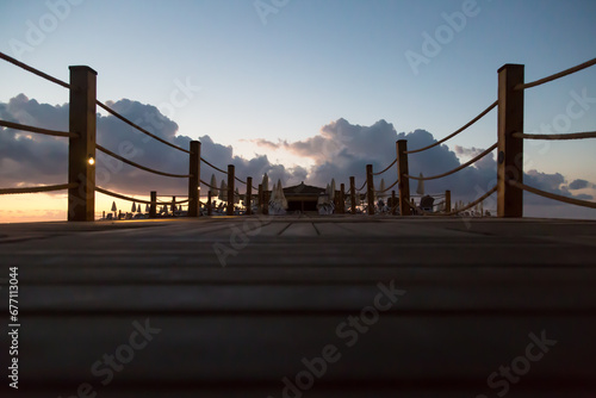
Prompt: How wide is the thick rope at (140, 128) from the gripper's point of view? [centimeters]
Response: 2.8 cm

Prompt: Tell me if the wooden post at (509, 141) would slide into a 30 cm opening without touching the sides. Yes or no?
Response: Yes

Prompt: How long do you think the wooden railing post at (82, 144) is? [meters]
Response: 1.050 m

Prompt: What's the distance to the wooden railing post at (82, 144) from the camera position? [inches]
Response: 99.8 in

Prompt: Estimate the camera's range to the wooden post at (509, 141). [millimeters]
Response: 2599 mm

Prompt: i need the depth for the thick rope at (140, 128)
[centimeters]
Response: 297.6 cm

